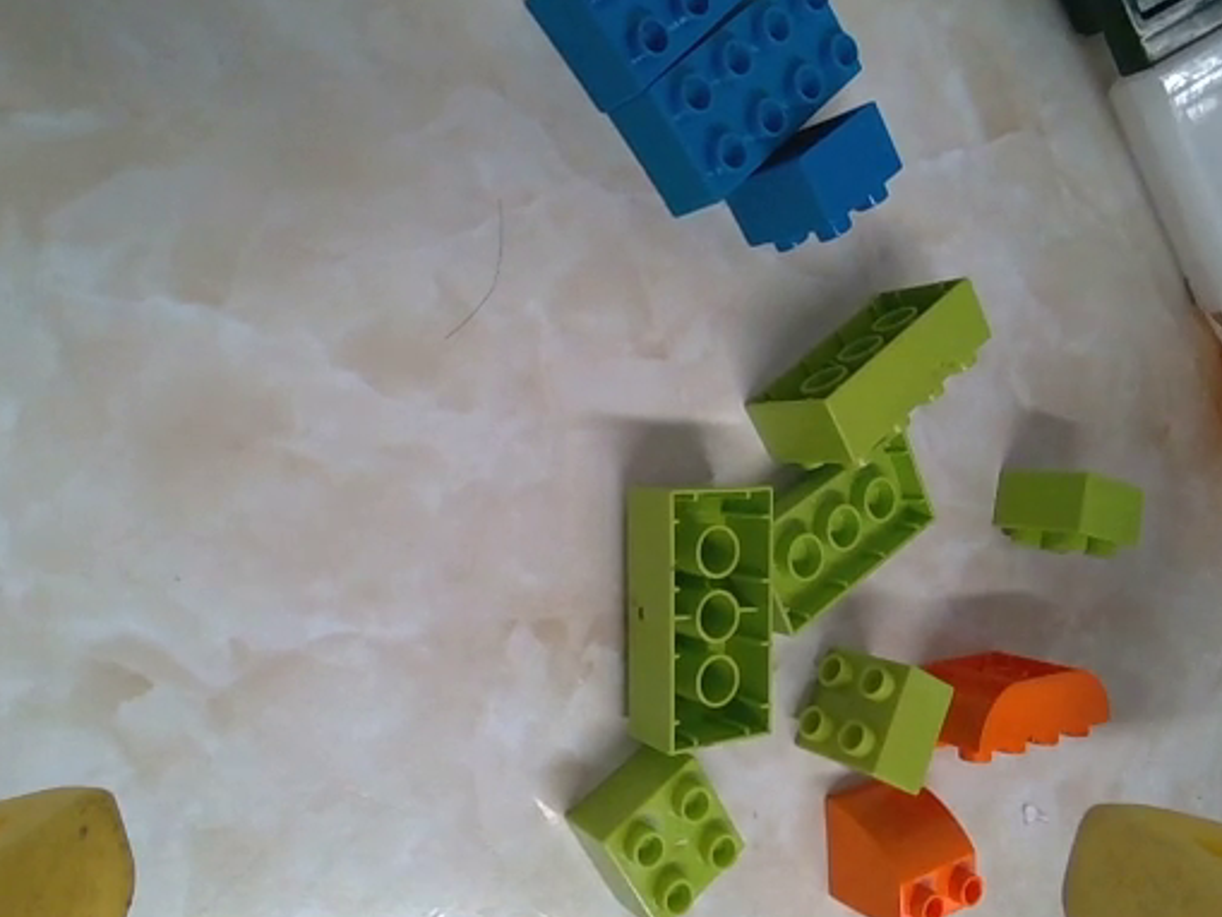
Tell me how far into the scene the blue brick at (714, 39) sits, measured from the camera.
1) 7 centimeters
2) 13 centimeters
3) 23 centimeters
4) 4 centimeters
3)
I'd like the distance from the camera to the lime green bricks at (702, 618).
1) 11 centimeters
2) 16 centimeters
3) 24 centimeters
3)
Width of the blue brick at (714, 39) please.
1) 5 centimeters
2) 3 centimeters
2)
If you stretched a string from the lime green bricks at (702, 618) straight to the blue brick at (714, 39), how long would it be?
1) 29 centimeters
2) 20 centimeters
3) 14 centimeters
3)
